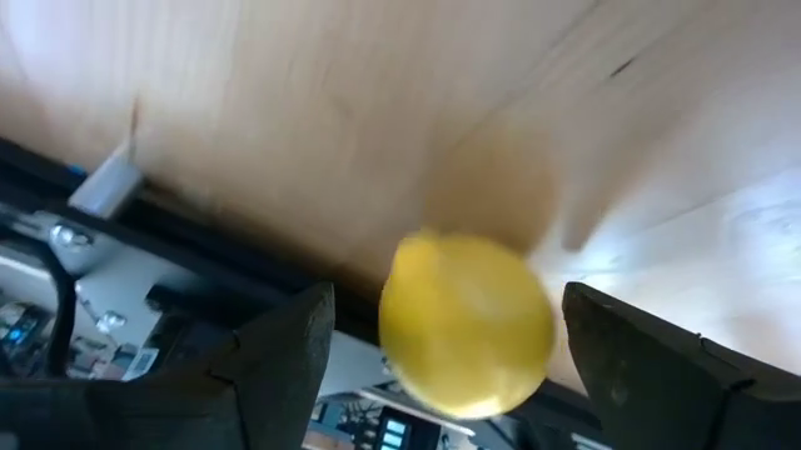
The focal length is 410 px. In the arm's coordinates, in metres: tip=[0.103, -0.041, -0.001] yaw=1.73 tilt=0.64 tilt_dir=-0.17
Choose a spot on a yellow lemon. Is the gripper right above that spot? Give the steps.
Yellow lemon: at (467, 326)
Where the gripper would land: (441, 299)
Offset right in the picture ≈ 0.007 m
Offset up in the picture ≈ 0.012 m (measured parallel to the ground, though from here the point appears below the landing spot)
Picture right, in the arm's axes = (cos(yaw), sin(yaw)) = (cos(1.73), sin(1.73)) = (-0.159, 0.987)
Picture up, in the arm's axes = (-sin(yaw), cos(yaw)) = (-0.987, -0.159)
Move = offset right · picture right + offset up · picture up = 0.007 · (-0.159, 0.987) + 0.012 · (-0.987, -0.159) = (-0.013, 0.005) m
Target = tip + move = (0.103, -0.041) + (-0.013, 0.005) = (0.090, -0.036) m
Distance to move = √((-0.013)² + 0.005²) = 0.014 m
Lined up (within 0.02 m)? 0.014 < 0.02, so yes
